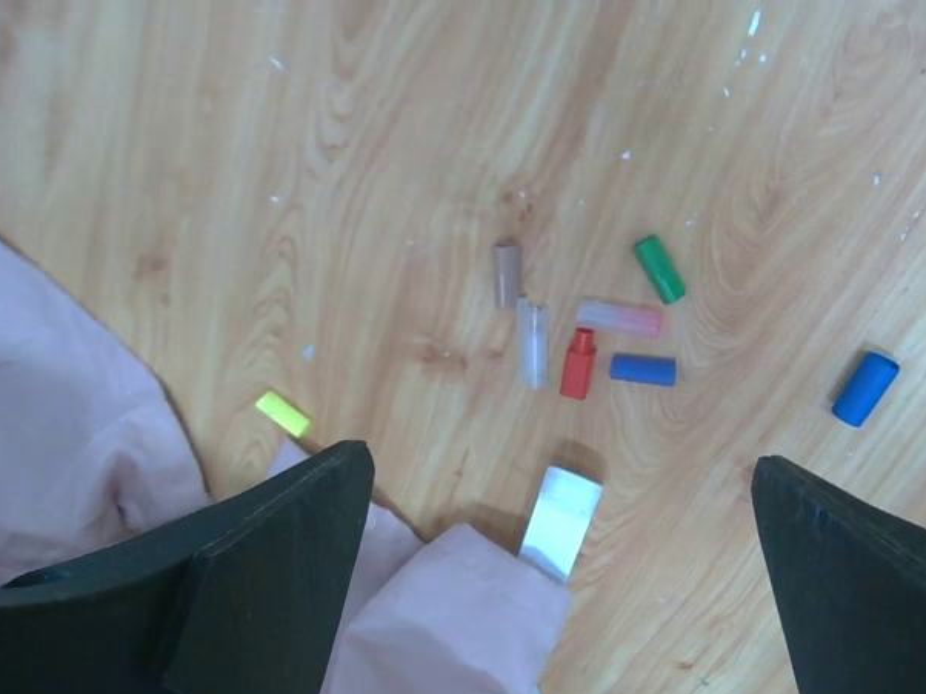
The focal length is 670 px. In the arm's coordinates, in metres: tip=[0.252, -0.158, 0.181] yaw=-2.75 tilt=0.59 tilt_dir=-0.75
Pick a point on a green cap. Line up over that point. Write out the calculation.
Green cap: pixel (651, 254)
Spot straight below the gripper: (663, 301)
Error right in the picture ≈ -0.007 m
Error up in the picture ≈ 0.020 m
Picture right, in the arm's axes = (cos(yaw), sin(yaw)) = (cos(-2.75), sin(-2.75)) = (-0.924, -0.382)
Picture up, in the arm's axes = (-sin(yaw), cos(yaw)) = (0.382, -0.924)
Move = error right × picture right + error up × picture up = -0.007 × (-0.924, -0.382) + 0.020 × (0.382, -0.924) = (0.014, -0.016) m
Goal = tip + move = (0.252, -0.158) + (0.014, -0.016) = (0.266, -0.174) m
Length of the move = √(0.014² + (-0.016)²) = 0.021 m
Already lined up (within 0.02 m)? 0.021 ≥ 0.02, so no
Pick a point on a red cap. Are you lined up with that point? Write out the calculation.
Red cap: pixel (579, 365)
Spot straight below the gripper: (663, 301)
Error right in the picture ≈ -0.038 m
Error up in the picture ≈ -0.034 m
Picture right, in the arm's axes = (cos(yaw), sin(yaw)) = (cos(-2.75), sin(-2.75)) = (-0.924, -0.382)
Picture up, in the arm's axes = (-sin(yaw), cos(yaw)) = (0.382, -0.924)
Move = error right × picture right + error up × picture up = -0.038 × (-0.924, -0.382) + (-0.034) × (0.382, -0.924) = (0.022, 0.046) m
Goal = tip + move = (0.252, -0.158) + (0.022, 0.046) = (0.274, -0.112) m
Length of the move = √(0.022² + 0.046²) = 0.051 m
Lined up (within 0.02 m)? 0.051 ≥ 0.02, so no
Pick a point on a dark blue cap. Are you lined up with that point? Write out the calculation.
Dark blue cap: pixel (877, 370)
Spot straight below the gripper: (663, 301)
Error right in the picture ≈ 0.092 m
Error up in the picture ≈ -0.023 m
Picture right, in the arm's axes = (cos(yaw), sin(yaw)) = (cos(-2.75), sin(-2.75)) = (-0.924, -0.382)
Picture up, in the arm's axes = (-sin(yaw), cos(yaw)) = (0.382, -0.924)
Move = error right × picture right + error up × picture up = 0.092 × (-0.924, -0.382) + (-0.023) × (0.382, -0.924) = (-0.094, -0.014) m
Goal = tip + move = (0.252, -0.158) + (-0.094, -0.014) = (0.158, -0.172) m
Length of the move = √((-0.094)² + (-0.014)²) = 0.095 m
Lined up (within 0.02 m)? 0.095 ≥ 0.02, so no
